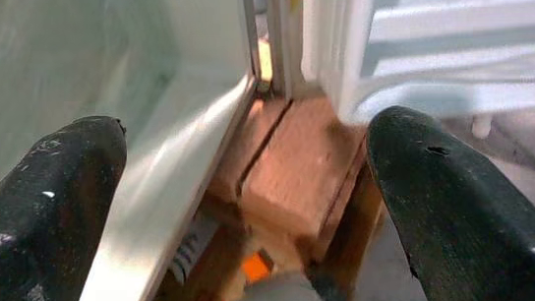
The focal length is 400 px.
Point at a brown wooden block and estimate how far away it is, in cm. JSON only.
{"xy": [294, 181], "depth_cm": 40.9}
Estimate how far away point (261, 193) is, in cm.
41.2
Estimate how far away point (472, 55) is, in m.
0.292
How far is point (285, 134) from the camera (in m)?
0.437
